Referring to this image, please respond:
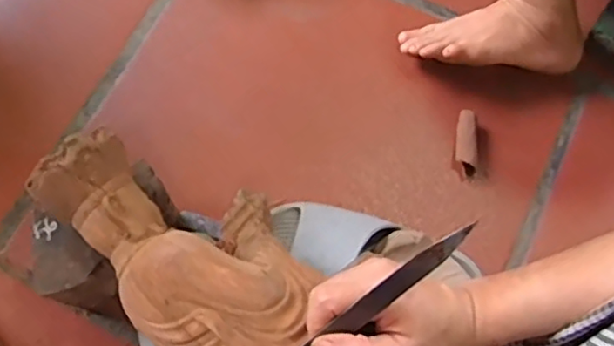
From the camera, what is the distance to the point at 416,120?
739 millimetres

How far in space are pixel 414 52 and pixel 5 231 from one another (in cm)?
50.8

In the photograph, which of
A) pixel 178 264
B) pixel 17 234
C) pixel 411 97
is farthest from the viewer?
pixel 411 97

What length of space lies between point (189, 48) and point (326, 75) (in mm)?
166

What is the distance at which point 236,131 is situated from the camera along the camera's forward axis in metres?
0.71

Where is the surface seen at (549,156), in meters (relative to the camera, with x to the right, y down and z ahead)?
(0.285, -0.020, 0.742)

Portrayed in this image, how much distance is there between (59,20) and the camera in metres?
0.76

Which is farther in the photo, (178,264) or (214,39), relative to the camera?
(214,39)

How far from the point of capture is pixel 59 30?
75.2 centimetres

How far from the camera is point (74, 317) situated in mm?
648

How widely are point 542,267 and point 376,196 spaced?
29.5 centimetres

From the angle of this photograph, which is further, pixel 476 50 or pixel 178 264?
pixel 476 50

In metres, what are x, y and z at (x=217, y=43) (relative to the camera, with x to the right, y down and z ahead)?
(-0.106, -0.153, 0.722)

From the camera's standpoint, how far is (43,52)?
0.74m

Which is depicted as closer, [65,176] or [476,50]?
[65,176]

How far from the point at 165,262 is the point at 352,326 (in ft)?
0.48

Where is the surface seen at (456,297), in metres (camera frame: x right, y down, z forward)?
(0.103, 0.086, 0.432)

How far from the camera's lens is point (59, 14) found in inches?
29.82

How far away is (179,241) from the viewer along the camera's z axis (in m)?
0.46

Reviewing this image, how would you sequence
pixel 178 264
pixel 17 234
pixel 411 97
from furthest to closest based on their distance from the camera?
pixel 411 97 → pixel 17 234 → pixel 178 264

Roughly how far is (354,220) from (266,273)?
200mm

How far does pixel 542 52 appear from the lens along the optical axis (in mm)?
726

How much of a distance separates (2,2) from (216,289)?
20.88 inches
